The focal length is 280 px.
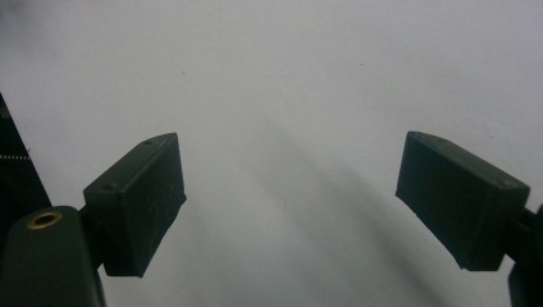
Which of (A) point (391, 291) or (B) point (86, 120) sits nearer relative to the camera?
(A) point (391, 291)

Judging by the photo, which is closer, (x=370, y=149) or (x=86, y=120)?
(x=370, y=149)

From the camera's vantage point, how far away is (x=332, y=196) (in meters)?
0.132

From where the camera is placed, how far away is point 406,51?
15.3 centimetres

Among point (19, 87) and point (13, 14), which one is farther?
point (13, 14)

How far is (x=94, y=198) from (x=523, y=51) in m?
0.193

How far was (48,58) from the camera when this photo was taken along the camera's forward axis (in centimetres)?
22.6

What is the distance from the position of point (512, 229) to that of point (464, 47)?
118 millimetres

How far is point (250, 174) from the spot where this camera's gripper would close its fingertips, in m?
0.039

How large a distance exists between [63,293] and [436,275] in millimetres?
122

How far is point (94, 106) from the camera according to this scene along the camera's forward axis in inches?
7.56

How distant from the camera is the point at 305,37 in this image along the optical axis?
0.564 ft

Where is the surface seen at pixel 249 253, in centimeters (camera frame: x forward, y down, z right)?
(13.0, 4.7, -1.0)

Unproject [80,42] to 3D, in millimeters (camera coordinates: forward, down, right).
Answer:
(224, -90, -155)

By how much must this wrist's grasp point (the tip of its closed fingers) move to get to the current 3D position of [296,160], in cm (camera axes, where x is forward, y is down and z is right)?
(3.0, -0.3, 0.4)

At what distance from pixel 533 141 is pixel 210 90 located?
0.165m

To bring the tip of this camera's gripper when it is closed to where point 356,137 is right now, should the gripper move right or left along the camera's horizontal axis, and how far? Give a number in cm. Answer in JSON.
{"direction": "right", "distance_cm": 3.4}

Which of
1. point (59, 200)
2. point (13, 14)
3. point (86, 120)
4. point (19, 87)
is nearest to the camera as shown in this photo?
point (59, 200)

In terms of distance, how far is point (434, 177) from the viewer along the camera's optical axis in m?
0.083

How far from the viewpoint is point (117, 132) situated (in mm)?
178

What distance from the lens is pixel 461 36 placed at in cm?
14.9

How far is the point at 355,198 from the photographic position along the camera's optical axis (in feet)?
0.422

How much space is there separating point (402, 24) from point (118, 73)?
0.191 metres

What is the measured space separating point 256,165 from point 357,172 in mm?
51

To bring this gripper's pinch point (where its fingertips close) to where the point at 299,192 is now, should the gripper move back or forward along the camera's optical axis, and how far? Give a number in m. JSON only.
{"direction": "forward", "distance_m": 0.024}

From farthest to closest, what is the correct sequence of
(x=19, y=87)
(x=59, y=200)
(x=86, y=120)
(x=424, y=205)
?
(x=19, y=87)
(x=86, y=120)
(x=59, y=200)
(x=424, y=205)

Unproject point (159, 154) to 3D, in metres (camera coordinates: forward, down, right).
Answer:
(0.083, 0.000, -0.033)
